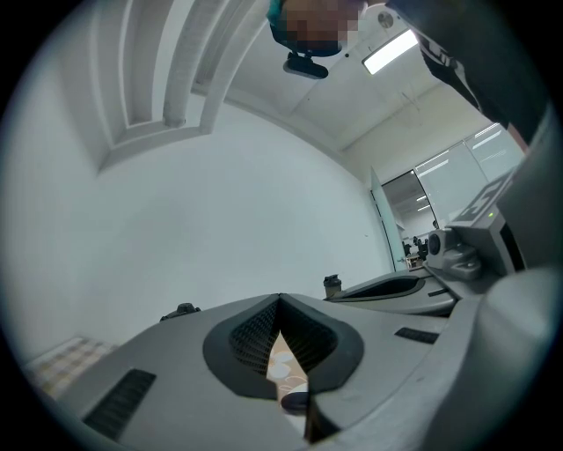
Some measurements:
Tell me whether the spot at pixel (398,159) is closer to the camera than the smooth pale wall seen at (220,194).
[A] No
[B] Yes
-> A
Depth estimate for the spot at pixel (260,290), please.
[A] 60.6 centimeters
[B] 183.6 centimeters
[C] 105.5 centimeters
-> A
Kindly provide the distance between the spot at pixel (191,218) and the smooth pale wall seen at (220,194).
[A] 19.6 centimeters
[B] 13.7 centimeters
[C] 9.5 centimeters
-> A
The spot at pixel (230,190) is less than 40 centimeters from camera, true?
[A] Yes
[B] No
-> B
